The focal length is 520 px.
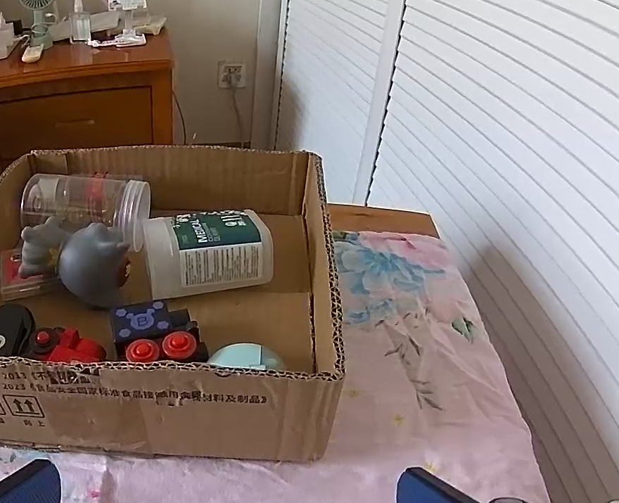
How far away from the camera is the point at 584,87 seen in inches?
16.36

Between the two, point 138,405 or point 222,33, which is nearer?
point 138,405

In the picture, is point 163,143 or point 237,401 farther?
point 163,143

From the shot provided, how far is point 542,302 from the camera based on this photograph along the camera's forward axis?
496 mm

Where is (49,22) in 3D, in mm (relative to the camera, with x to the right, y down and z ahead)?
(-638, -632, 1160)

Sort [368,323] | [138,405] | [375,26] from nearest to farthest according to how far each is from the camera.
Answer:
[138,405] < [368,323] < [375,26]

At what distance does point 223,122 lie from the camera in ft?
5.367

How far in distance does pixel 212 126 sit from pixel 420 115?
105.1 centimetres

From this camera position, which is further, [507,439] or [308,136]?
[308,136]

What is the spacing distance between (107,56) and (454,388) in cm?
107.4

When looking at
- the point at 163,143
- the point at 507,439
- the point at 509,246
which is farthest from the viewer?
the point at 163,143

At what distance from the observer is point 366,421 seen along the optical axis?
0.313 metres

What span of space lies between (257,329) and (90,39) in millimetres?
1158

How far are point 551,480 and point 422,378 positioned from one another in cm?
25.5

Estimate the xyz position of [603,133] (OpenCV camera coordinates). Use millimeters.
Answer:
(258, -113, 402)

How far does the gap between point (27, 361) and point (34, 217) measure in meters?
0.183

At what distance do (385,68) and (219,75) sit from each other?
2.880ft

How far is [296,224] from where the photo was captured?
459 millimetres

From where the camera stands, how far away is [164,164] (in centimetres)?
42.9

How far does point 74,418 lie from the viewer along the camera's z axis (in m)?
0.244

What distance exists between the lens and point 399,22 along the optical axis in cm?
73.2

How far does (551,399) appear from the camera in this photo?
1.565 ft

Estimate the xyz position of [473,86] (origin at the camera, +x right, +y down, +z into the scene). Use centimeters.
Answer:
(19.7, -20.0, 58.5)
